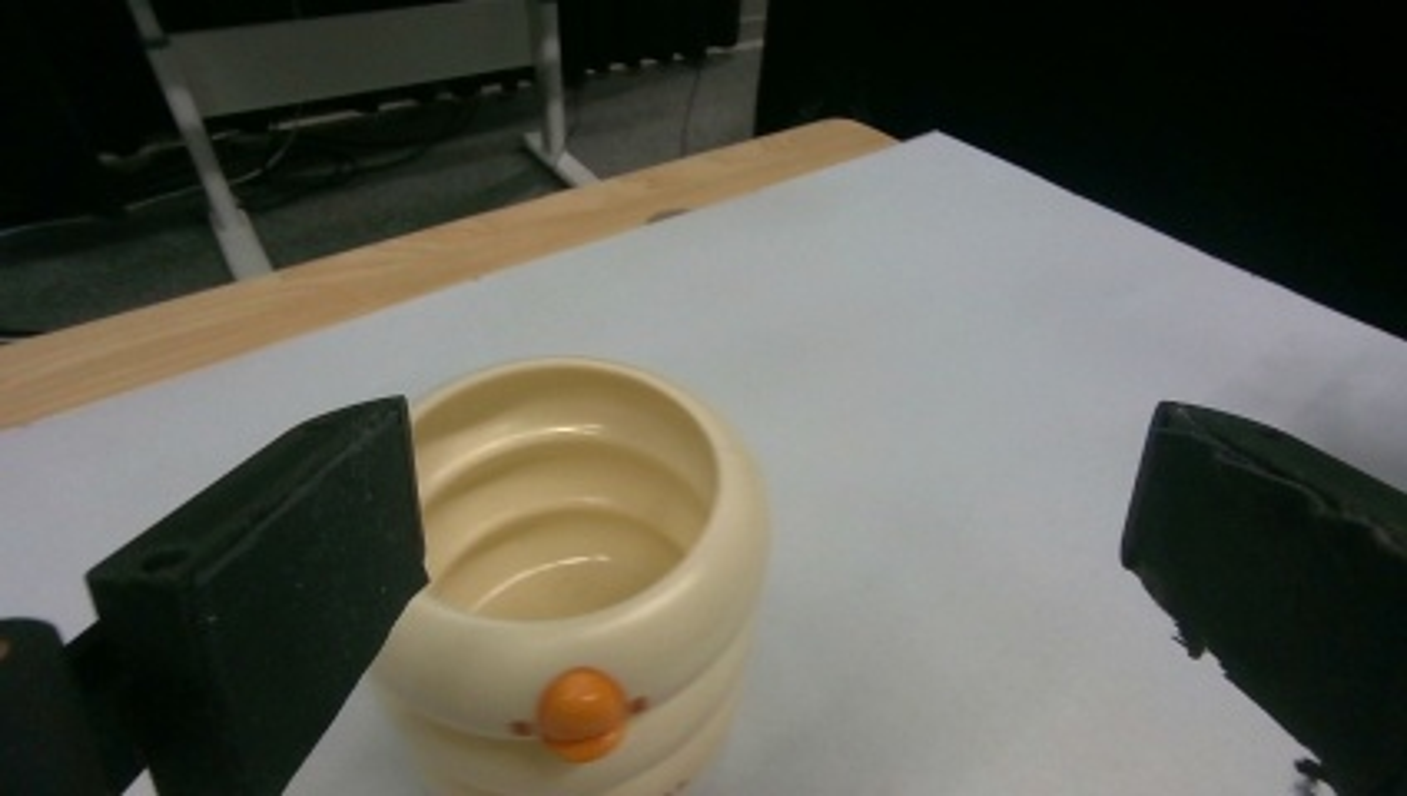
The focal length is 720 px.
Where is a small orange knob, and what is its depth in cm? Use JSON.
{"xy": [582, 704], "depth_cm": 13.5}
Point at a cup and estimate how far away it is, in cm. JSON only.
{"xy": [565, 655], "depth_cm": 13.7}
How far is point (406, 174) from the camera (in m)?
1.735
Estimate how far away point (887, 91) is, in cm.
126.8
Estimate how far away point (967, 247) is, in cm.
45.2
